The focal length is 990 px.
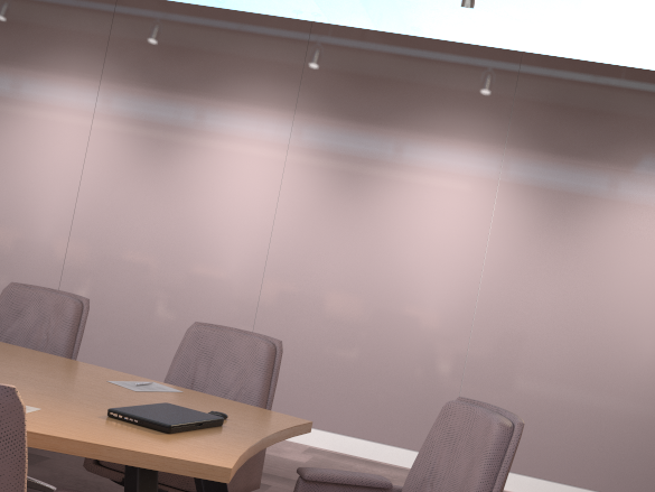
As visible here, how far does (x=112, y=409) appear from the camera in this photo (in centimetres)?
300

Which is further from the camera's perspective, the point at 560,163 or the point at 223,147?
the point at 223,147

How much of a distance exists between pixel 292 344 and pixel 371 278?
747 millimetres

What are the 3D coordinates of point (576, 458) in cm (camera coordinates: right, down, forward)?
(170, 145, 678)

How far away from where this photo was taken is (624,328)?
6757mm

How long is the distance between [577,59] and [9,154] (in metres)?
4.34

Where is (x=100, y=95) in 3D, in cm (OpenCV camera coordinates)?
(-174, -115, 761)

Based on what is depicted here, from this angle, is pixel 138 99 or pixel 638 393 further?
pixel 138 99

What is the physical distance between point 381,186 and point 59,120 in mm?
2556

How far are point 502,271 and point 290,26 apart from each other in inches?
93.8

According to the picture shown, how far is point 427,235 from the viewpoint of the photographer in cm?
706

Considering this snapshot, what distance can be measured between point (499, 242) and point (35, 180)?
3564 mm

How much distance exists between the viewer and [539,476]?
6.82m

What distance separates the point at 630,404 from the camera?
22.1ft

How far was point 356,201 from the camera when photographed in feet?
23.5

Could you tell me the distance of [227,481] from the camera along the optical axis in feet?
8.63

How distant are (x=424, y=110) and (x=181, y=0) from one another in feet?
7.31

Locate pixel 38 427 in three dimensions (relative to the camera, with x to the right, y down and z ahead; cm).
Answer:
(-77, 49, 269)

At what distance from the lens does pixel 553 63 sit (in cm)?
694

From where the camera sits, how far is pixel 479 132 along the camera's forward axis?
702cm
